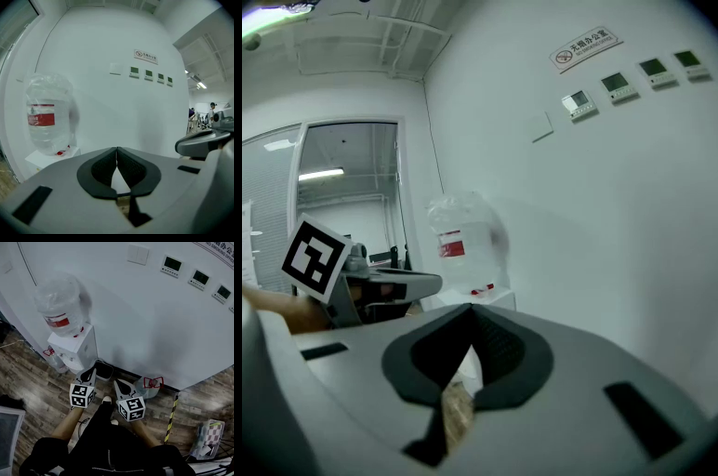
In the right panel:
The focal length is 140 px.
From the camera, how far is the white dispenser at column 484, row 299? Approx. 54.3 centimetres
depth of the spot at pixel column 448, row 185 Approx. 89.9 centimetres
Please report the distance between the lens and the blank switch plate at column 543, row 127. Approx. 36.5 centimetres
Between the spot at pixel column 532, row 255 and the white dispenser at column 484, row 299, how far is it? Approx. 25.8 centimetres
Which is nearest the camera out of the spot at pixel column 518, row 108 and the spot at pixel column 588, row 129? The spot at pixel column 588, row 129
